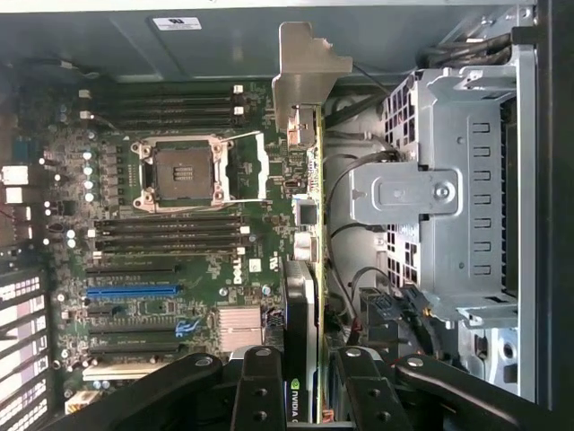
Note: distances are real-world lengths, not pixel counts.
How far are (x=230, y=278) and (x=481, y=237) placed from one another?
0.232m

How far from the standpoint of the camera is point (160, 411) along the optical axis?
0.082 meters

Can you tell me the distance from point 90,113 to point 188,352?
25.5cm

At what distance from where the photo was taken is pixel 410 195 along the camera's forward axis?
0.916 ft

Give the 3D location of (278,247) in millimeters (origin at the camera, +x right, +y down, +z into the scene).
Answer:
(-8, 28, 360)

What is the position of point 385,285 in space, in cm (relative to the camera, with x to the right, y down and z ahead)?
(10.4, 6.9, 37.2)

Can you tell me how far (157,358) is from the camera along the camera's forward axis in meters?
0.358

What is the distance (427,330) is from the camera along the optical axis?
280 mm

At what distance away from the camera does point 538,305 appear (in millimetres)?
217

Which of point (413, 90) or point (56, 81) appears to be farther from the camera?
point (56, 81)

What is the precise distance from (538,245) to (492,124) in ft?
0.367

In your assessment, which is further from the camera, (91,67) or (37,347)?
(37,347)

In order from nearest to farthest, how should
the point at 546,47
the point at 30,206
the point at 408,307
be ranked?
1. the point at 546,47
2. the point at 408,307
3. the point at 30,206

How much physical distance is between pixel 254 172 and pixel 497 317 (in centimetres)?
24.0

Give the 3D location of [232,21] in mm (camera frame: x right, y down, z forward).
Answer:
(-36, -134, 237)

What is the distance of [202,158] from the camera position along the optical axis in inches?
13.85

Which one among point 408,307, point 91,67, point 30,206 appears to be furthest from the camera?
point 30,206

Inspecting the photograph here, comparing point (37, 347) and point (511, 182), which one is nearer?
point (511, 182)

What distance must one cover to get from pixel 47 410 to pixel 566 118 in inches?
19.63

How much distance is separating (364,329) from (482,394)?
226mm

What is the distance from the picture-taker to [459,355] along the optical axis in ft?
0.933

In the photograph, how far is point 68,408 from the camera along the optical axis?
33.7cm

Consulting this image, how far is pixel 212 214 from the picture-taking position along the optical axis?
1.162ft
